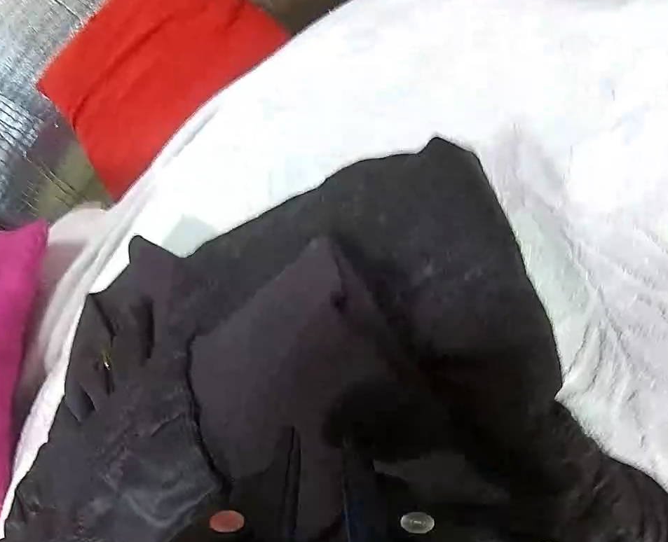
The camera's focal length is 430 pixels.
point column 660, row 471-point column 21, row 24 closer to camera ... point column 660, row 471
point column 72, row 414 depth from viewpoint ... 11.5in
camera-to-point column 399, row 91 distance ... 11.6in
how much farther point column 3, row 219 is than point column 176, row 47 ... 9.1in
